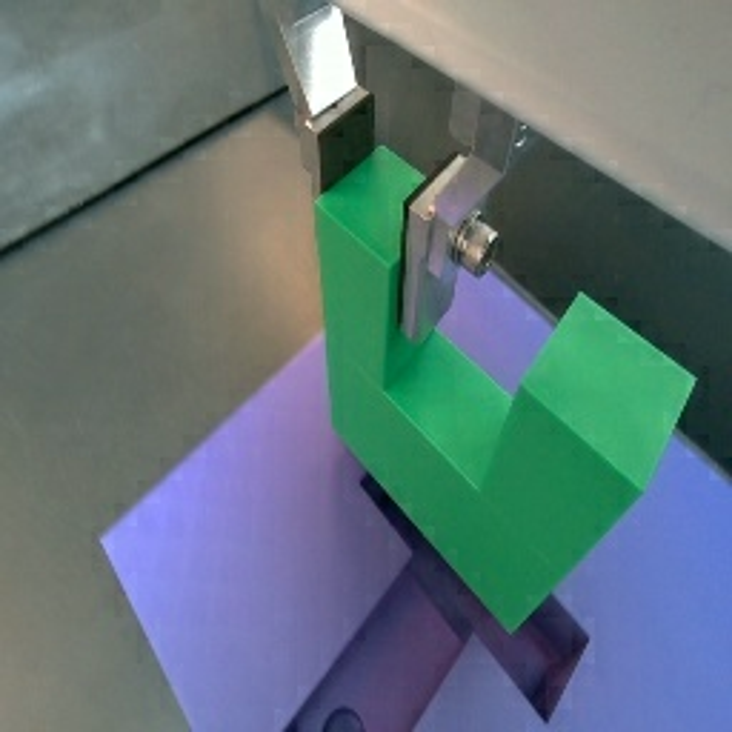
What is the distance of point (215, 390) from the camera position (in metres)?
0.292

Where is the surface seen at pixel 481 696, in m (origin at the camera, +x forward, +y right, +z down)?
(0.172, 0.048, 0.097)

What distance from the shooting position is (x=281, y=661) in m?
0.175

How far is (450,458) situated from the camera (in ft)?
0.488

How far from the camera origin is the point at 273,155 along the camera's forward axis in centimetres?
40.1

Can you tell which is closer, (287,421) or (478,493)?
(478,493)

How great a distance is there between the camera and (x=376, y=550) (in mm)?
196

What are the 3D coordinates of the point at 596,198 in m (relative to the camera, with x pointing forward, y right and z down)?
(0.293, 0.158, -0.083)

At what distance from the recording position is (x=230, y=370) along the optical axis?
0.981 feet

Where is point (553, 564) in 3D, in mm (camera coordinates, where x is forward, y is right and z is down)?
(130, 57, 44)

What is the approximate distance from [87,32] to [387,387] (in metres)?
0.371

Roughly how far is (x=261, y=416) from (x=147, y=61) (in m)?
0.299

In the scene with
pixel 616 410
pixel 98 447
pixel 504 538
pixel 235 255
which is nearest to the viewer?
pixel 616 410

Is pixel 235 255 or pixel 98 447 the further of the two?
pixel 235 255

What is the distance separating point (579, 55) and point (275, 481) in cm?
17.7

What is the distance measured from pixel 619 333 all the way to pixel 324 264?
0.281ft

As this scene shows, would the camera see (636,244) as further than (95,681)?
Yes

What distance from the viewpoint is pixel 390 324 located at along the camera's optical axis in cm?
13.8

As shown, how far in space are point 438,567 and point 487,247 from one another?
0.157 metres

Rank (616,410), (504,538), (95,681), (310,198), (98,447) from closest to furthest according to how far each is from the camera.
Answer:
(616,410), (504,538), (95,681), (98,447), (310,198)

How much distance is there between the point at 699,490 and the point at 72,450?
0.343m

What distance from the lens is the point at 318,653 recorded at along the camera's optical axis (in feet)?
0.581

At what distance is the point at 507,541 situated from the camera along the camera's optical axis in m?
0.144
